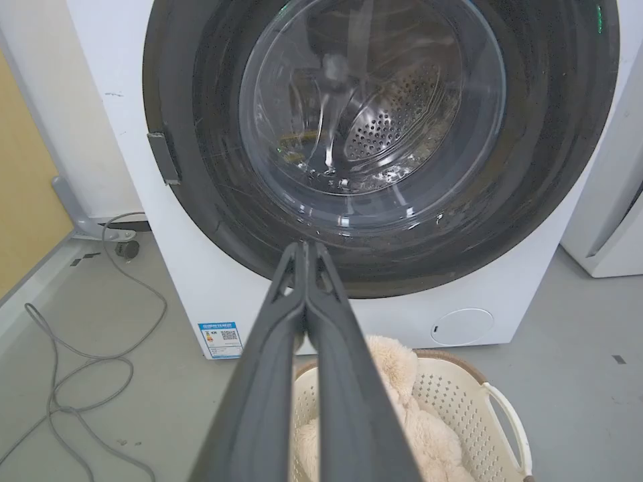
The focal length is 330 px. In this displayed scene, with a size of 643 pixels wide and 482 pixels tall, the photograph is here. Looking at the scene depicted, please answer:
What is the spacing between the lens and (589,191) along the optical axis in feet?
2.538

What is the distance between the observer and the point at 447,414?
0.503 meters

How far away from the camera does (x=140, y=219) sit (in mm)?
1045

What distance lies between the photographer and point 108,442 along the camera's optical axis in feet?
1.860

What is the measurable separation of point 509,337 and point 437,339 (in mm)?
143

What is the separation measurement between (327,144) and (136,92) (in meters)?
0.235

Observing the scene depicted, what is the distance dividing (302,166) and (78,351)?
703 millimetres

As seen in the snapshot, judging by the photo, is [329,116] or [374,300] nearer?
[329,116]

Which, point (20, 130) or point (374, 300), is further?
point (20, 130)

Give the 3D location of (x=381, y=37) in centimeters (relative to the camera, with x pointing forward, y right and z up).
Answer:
(35.2, 6.6, 22.6)

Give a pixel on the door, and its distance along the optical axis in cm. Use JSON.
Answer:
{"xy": [557, 133], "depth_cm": 34.4}

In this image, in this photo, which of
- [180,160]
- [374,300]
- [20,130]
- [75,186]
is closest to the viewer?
[180,160]

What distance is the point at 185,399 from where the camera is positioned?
0.624m

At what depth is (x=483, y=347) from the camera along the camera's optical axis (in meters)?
0.675

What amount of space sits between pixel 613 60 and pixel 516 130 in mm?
102

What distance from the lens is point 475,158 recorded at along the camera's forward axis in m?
0.416

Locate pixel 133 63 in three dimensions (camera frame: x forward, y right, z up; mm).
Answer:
(331, -202, 191)

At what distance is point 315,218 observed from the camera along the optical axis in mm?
475
